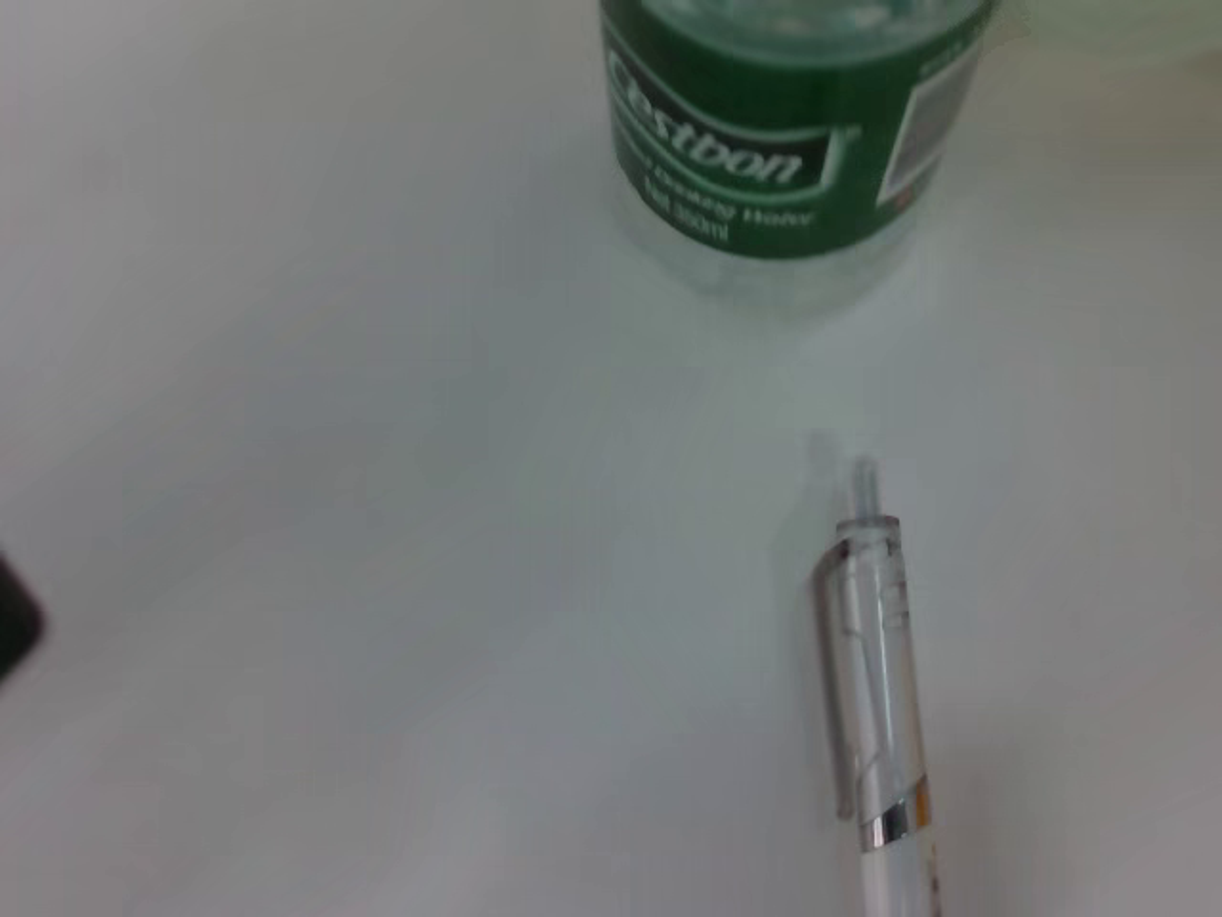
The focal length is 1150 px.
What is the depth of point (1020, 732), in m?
0.203
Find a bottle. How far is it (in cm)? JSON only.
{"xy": [783, 125], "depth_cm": 16.3}
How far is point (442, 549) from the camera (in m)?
0.218
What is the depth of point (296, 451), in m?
0.225
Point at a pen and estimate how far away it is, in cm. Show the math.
Position in the image: (860, 583)
Endpoints: (825, 696), (916, 686)
Size in the image = sqrt((916 - 825)^2 + (696 - 686)^2) = 92 px
Real size: about 1.6 cm
Depth = focal length * real size / size in the image = 1150 * 1.6 / 92 = 20.0 cm
